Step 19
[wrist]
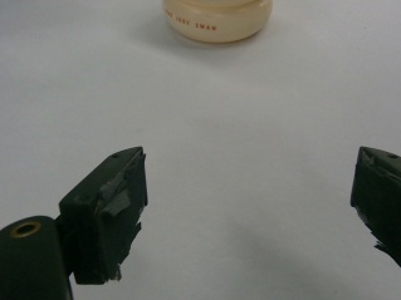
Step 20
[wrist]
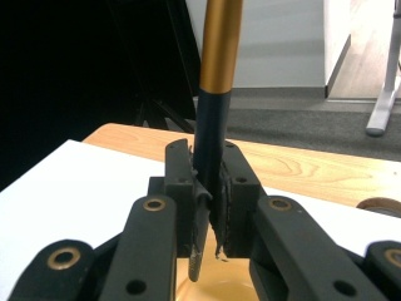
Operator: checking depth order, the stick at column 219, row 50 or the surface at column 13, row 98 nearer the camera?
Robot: I'd say the stick at column 219, row 50.
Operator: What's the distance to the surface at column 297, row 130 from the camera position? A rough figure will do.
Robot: Looks like 145 cm.
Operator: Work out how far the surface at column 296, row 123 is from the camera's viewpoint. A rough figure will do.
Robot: 148 cm or so.
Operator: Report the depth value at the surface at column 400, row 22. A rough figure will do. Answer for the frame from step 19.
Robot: Somewhere near 26 cm.
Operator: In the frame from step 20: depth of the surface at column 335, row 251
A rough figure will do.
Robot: 6 cm from the camera.
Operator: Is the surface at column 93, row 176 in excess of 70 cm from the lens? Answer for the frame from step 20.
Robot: No.
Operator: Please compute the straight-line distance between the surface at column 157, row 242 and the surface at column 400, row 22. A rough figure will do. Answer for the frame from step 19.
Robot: Roughly 31 cm.
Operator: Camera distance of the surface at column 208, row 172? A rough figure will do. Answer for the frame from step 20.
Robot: Roughly 9 cm from the viewpoint.
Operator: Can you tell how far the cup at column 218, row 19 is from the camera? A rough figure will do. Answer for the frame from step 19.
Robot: It's 22 cm away.
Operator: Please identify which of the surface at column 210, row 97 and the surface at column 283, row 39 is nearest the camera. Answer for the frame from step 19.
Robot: The surface at column 210, row 97.
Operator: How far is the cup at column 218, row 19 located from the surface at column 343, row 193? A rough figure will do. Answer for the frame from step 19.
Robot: Best guess: 16 cm.
